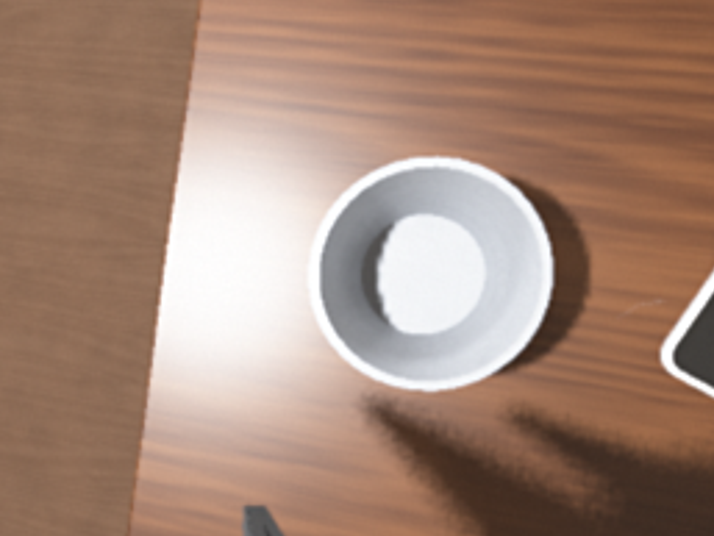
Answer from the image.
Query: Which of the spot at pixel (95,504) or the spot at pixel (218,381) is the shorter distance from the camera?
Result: The spot at pixel (218,381).
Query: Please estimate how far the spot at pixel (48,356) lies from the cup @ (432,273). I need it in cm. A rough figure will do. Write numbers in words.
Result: One hundred centimetres.
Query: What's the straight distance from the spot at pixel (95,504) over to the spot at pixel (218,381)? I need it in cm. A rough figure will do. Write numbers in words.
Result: Ninety-five centimetres.
